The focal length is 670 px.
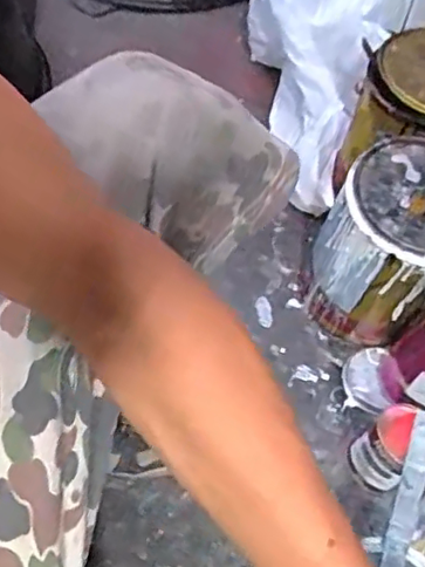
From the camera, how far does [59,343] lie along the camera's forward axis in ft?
1.223

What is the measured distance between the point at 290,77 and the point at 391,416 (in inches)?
19.40

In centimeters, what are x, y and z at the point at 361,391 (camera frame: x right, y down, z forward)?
(18.3, 13.5, 84.0)

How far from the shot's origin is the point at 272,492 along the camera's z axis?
0.310 m

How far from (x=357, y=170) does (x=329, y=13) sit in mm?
338

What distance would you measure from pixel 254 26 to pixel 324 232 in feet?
1.375

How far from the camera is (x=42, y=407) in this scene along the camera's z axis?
36.8cm

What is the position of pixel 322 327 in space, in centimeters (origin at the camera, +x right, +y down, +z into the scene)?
(14.3, 5.9, 89.0)

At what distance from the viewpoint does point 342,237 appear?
75.8 centimetres

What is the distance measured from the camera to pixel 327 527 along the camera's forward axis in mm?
311

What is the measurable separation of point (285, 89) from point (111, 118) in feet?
2.127

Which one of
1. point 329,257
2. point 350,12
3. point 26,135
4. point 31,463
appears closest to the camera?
point 26,135

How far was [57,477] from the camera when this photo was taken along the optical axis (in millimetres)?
363

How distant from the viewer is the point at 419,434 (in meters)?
0.535

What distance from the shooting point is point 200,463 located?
321 millimetres

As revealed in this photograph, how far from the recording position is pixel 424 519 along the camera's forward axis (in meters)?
0.770

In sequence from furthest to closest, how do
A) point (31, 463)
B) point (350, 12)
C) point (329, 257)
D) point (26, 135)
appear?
1. point (350, 12)
2. point (329, 257)
3. point (31, 463)
4. point (26, 135)

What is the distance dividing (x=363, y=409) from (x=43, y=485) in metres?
0.550

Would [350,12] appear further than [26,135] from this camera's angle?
Yes

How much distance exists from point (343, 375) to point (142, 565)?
0.340 metres

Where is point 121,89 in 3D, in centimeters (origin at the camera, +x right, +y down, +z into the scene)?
(-5.4, -11.4, 39.5)

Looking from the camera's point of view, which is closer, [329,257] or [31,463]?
[31,463]

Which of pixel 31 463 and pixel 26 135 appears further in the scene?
pixel 31 463
